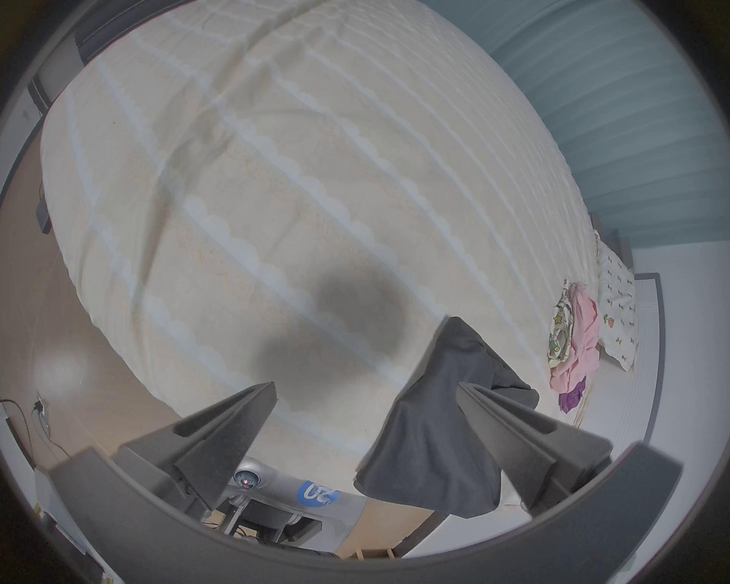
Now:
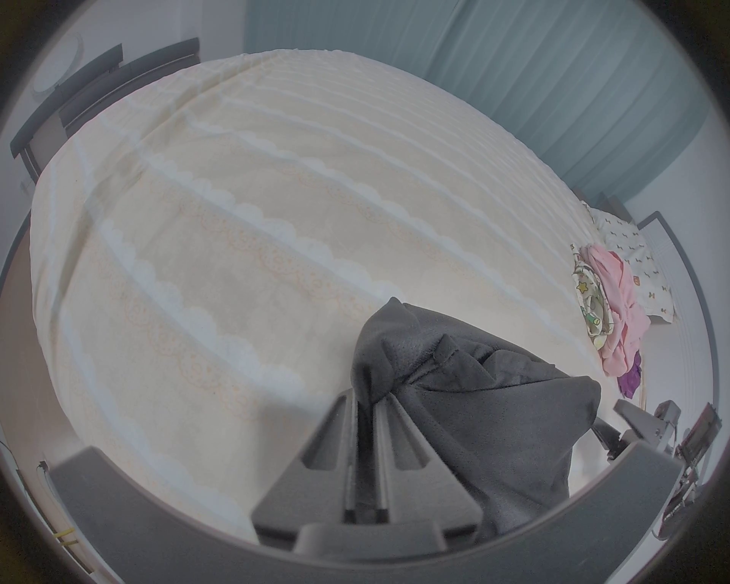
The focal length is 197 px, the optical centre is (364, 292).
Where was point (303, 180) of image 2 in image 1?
[402, 205]
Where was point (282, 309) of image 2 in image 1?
[386, 318]
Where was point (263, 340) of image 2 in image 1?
[374, 338]
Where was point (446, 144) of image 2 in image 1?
[503, 169]
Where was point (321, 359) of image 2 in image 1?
[402, 349]
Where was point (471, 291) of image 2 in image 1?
[484, 315]
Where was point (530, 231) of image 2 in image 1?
[537, 267]
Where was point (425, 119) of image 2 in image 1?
[492, 130]
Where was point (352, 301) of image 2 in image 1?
[422, 316]
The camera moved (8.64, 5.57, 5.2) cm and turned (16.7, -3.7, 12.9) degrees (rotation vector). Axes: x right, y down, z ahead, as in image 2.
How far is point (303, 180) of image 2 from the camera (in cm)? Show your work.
Same point in image 1: (402, 205)
Lens distortion: too large to triangulate
Depth ≈ 14.7 cm
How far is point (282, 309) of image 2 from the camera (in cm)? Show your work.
Same point in image 1: (386, 318)
Lens distortion: small
With the camera's turn undone = (386, 318) rotated by (-16.7, 3.7, -12.9) degrees = (414, 373)
Shift in x = 414 - 282 = 132 px
Pixels from centre = 414 - 364 = 50 px
Depth = (focal length * move right - pixels from centre * move ahead) / shift = (197 * 8.64 - 50 * 5.2) / 132 = (1702.08 - 260) / 132 = 1442.08 / 132 = 10.9 cm
